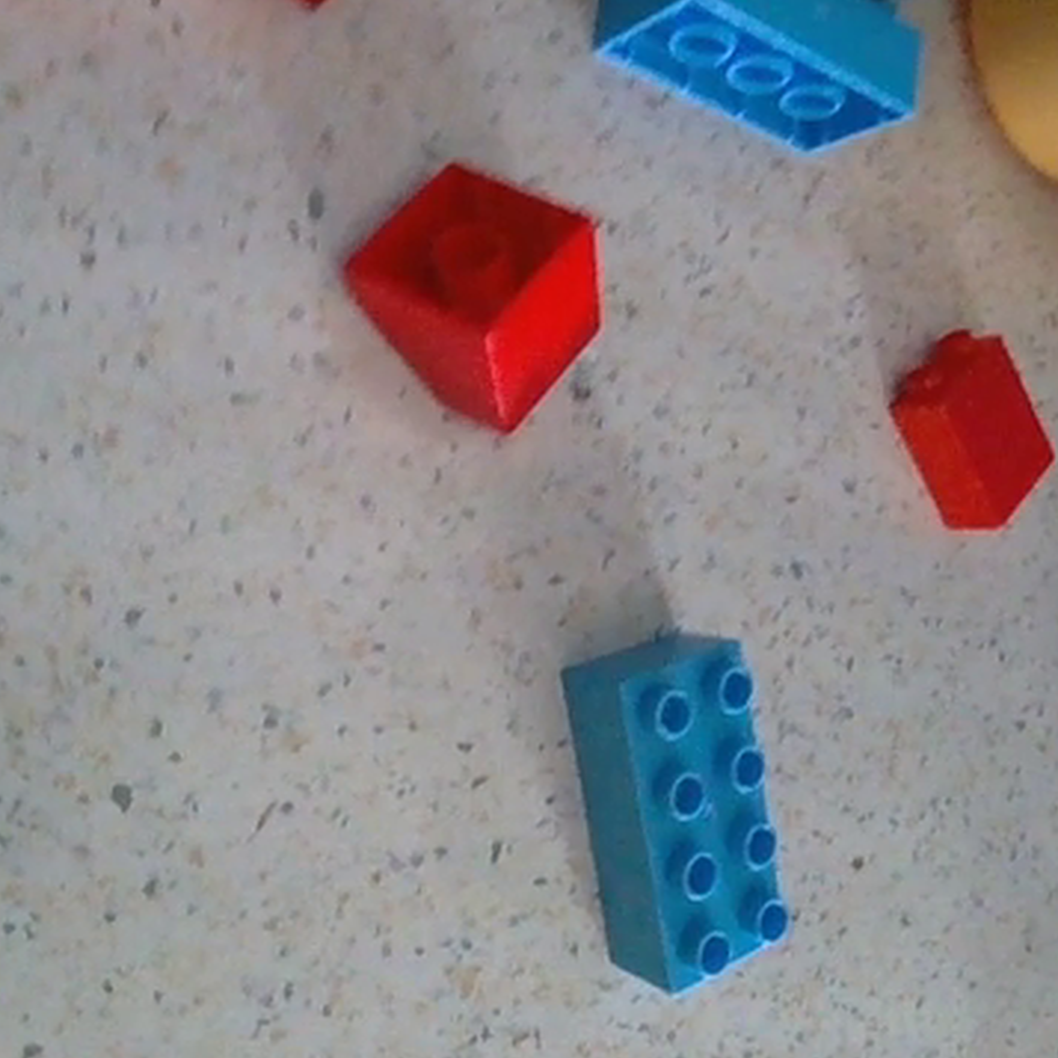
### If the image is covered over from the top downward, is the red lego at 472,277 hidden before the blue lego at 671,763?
yes

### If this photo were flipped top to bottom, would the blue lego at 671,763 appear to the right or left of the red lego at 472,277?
right

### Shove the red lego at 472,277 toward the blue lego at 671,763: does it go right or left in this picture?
right

